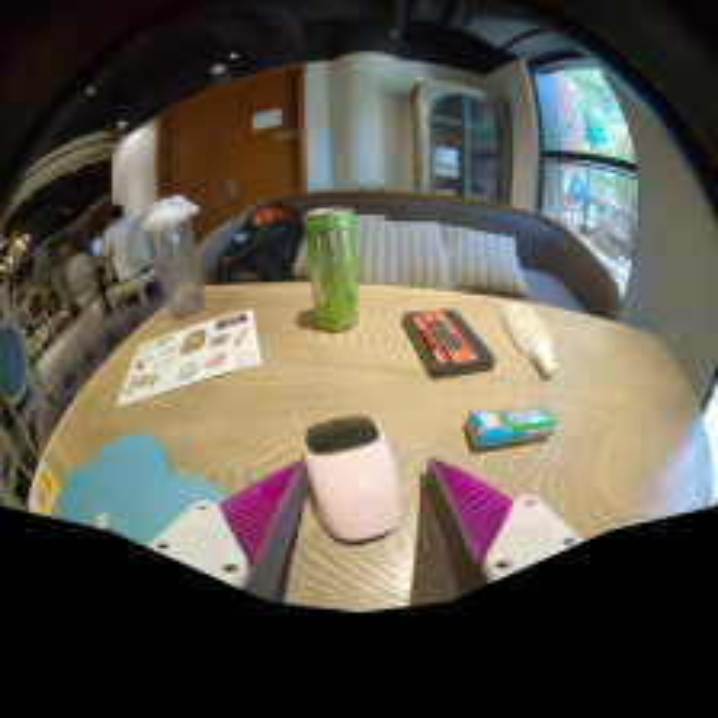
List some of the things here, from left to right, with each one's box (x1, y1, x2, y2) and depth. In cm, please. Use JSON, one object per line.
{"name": "sticker sheet", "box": [119, 311, 260, 407], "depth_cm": 35.1}
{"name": "clear plastic cup", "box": [141, 196, 205, 321], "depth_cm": 31.4}
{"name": "gray sofa", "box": [199, 192, 622, 321], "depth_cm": 108.2}
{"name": "black backpack", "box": [215, 205, 305, 282], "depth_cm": 113.2}
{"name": "striped pillow", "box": [292, 215, 385, 279], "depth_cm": 112.3}
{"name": "pink computer mouse", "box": [305, 417, 401, 542], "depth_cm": 16.1}
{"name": "green drink can", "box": [305, 208, 359, 330], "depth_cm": 28.0}
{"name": "striped pillow", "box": [356, 221, 455, 292], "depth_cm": 102.0}
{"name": "black cassette tape", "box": [404, 311, 497, 378], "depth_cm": 31.2}
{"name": "striped pillow", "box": [442, 224, 529, 298], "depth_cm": 98.3}
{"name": "white correction bottle", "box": [503, 301, 555, 378], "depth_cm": 34.3}

